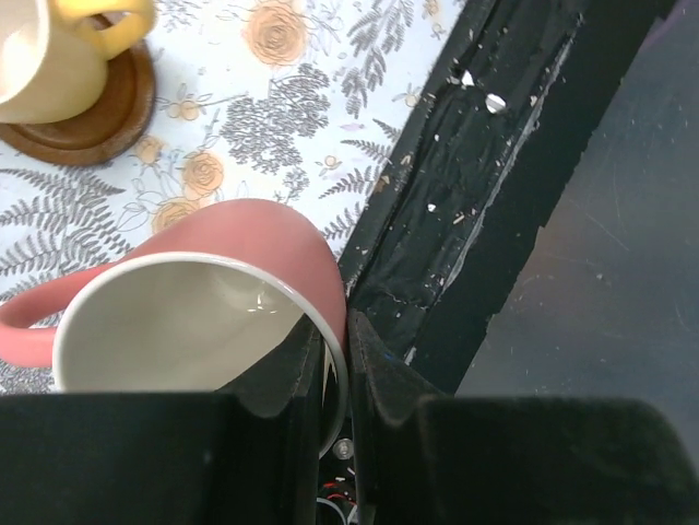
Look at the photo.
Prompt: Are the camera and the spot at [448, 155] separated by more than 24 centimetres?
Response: Yep.

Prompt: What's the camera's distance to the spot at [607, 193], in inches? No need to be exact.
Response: 14 inches.

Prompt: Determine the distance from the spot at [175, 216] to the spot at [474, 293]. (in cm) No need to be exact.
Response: 24 centimetres.

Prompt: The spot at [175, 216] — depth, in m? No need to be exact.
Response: 0.30 metres.

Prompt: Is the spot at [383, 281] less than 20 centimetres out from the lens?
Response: Nope.

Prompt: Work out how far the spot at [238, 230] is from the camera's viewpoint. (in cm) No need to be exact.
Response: 12 centimetres.

